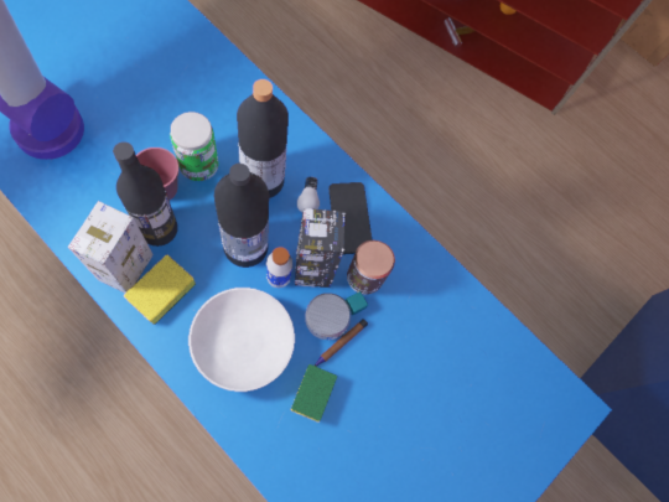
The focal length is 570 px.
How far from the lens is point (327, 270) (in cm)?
102.4

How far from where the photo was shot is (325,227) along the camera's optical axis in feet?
3.089

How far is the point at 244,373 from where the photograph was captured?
1037 millimetres

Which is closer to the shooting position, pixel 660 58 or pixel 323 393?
pixel 323 393

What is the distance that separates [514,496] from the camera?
1.029 meters

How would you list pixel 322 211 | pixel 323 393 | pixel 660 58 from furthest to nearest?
pixel 660 58
pixel 323 393
pixel 322 211

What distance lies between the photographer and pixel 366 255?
1.036 m

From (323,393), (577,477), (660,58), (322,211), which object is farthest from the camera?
(660,58)

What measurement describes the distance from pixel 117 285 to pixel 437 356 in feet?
2.014

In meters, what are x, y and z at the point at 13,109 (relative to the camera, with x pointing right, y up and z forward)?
(-0.584, 0.256, 1.029)

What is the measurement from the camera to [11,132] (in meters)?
1.120

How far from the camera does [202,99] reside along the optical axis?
1236mm

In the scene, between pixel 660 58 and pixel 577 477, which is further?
pixel 660 58

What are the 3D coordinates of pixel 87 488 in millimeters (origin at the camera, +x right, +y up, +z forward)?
(-660, -635, 1490)

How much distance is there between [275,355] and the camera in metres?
1.049

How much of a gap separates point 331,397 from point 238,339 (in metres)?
0.203

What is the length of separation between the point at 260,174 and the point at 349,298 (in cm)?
28.6

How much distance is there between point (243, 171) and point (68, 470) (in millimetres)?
1125

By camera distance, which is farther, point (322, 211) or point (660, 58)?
point (660, 58)

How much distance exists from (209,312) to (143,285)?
133mm

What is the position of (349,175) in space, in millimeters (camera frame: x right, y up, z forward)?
(32, 158, 1214)

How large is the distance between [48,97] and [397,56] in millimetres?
1366

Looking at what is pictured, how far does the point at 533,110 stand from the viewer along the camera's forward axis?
207.9 centimetres
